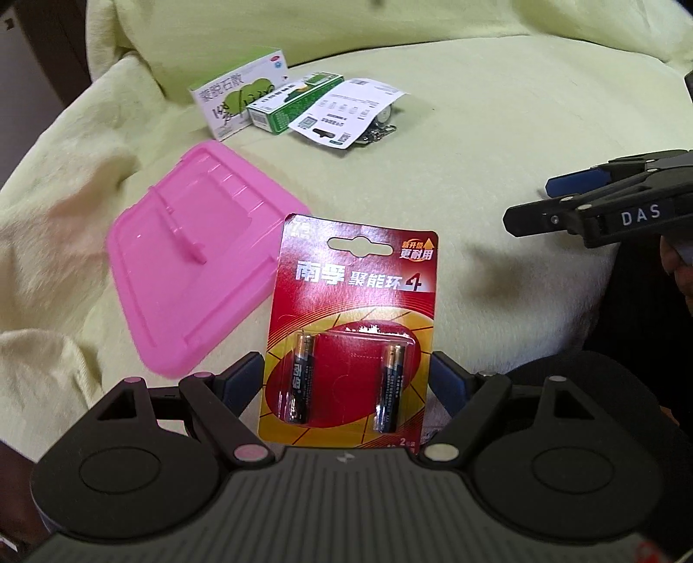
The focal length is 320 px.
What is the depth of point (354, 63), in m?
0.433
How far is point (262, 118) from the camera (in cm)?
32.3
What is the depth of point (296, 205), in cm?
24.1
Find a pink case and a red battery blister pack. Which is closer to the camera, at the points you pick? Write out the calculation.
Pink case: at (193, 253), depth: about 25.1 cm
Red battery blister pack: at (350, 343), depth: about 14.7 cm
Comparison: 14.7 < 25.1
Closer to the camera: red battery blister pack
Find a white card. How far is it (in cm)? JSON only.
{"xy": [345, 112], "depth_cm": 28.7}
